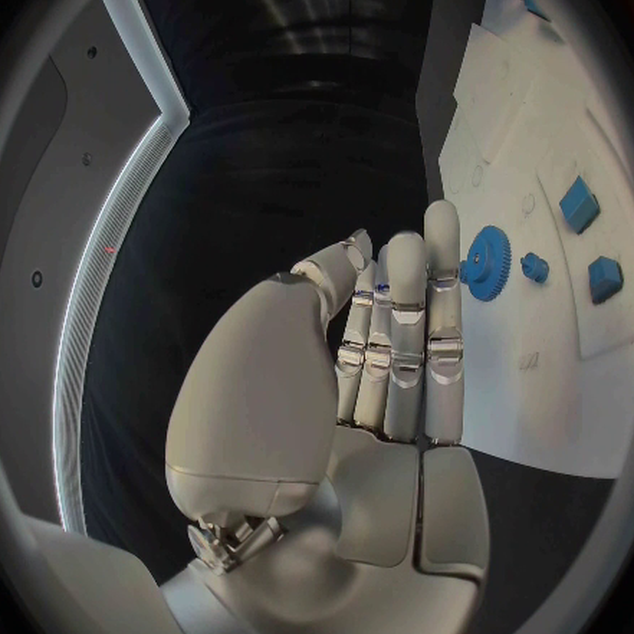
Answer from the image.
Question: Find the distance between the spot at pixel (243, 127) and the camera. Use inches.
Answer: 37.9 in

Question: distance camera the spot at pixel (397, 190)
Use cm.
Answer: 73.2 cm

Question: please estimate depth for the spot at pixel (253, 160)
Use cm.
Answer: 86.7 cm

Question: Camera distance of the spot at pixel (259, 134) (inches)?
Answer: 36.1 in

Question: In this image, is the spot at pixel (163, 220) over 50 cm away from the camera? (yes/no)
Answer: Yes

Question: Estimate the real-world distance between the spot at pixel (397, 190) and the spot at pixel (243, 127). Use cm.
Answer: 99.6 cm

